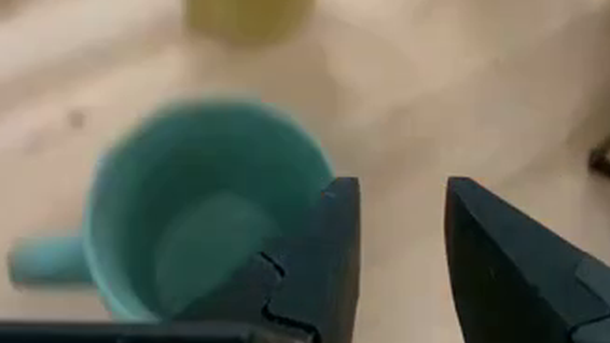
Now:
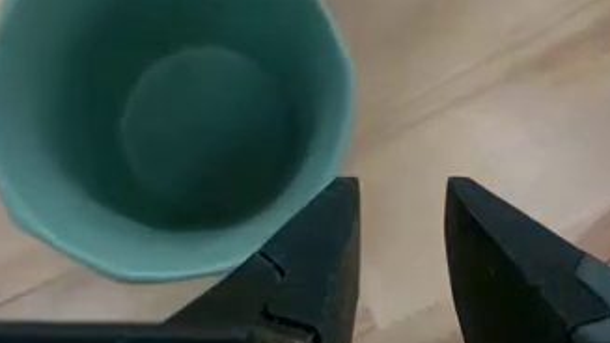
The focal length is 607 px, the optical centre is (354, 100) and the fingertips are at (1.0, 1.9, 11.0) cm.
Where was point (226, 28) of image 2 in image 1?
[244, 182]
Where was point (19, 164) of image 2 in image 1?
[110, 277]
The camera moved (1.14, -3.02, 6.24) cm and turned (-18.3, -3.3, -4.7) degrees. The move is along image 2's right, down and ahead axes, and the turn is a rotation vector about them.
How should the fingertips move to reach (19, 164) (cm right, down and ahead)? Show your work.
Match in image 1: (110, 277)
Lens distortion: small
Corrected for the turn = (110, 277) rotated by (18.3, 3.3, 4.7) degrees = (152, 59)
Parallax in x = 152 - 19 = 133 px
Pixels from centre = 152 - 354 = -202 px
Depth = (focal length × move right - pixels from centre × move ahead) / parallax = (607 × 1.14 - (-202) × 6.24) / 133 = (691.98 - (-1260.48)) / 133 = 1952.46 / 133 = 14.7 cm
Right of the camera = (x - centre x) × depth / focal length = (19 - 354) × 14.7 / 607 = -8.1 cm
Down from the camera = (y - centre y) × depth / focal length = (164 - 100) × 14.7 / 607 = 1.5 cm
From the fingertips = (right, down, depth) - fingertips = (-8.1, 1.5, 14.7) - (1.0, 1.9, 11.0) = (-9.1, -0.4, 3.7) cm
Between the fingers? no
